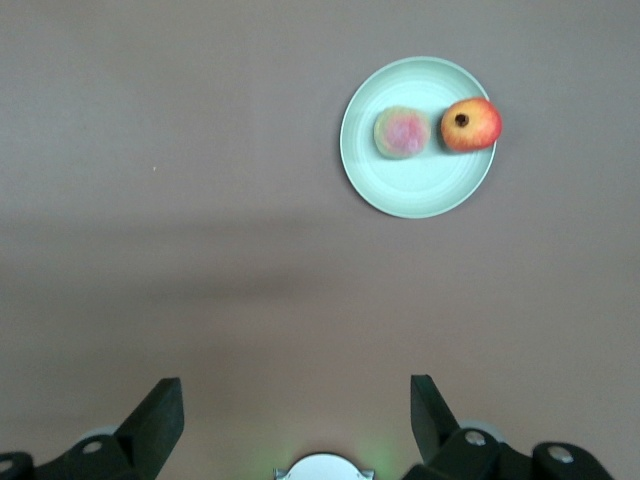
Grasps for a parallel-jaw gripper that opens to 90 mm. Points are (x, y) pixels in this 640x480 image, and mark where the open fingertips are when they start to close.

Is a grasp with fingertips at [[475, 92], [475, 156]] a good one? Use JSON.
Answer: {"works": true}

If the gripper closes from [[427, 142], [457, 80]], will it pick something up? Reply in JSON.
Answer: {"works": false, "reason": "slips"}

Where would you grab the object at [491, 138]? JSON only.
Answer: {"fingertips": [[463, 92], [475, 158]]}

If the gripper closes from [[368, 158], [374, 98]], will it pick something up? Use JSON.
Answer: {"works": false, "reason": "slips"}

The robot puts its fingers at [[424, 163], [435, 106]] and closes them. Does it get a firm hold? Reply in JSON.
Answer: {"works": false, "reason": "slips"}

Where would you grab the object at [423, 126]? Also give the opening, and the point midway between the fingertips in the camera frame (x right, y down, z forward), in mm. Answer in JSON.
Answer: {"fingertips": [[389, 101], [412, 161]], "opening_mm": 90, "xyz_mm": [112, -156, 550]}

